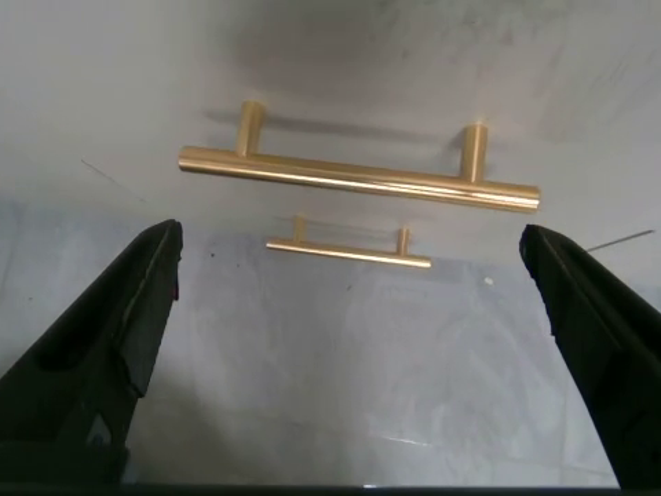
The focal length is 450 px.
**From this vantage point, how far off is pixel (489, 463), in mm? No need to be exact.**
554

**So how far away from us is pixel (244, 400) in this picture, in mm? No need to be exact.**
584

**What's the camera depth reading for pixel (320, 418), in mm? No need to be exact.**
574

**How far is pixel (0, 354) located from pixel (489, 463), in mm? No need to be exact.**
676

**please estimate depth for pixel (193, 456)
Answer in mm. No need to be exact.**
582

